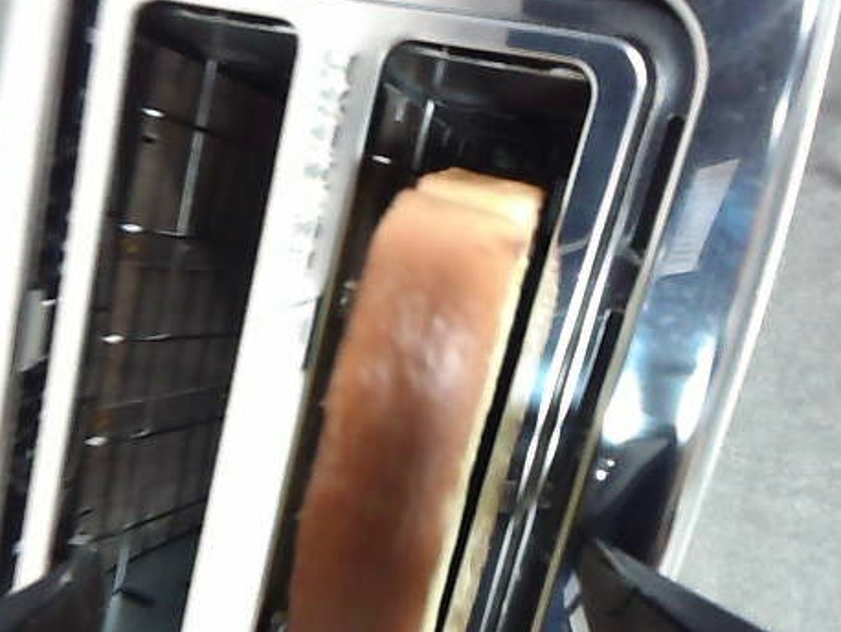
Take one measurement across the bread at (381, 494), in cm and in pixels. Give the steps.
Real size ≈ 2.0 cm
Opposite edges: (311, 477), (460, 514)
Size in pixels = sqrt((460 - 311)^2 + (514 - 477)^2) = 154 px
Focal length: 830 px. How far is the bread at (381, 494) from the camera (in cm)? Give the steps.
Distance = focal length * real size / size in pixels = 830 * 2.0 / 154 = 10.8 cm
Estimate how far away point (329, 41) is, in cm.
14.7
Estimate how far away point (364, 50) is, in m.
0.145
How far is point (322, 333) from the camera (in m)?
0.156
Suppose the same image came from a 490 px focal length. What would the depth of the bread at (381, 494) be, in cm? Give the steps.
Distance = focal length * real size / size in pixels = 490 * 2.0 / 154 = 6.4 cm
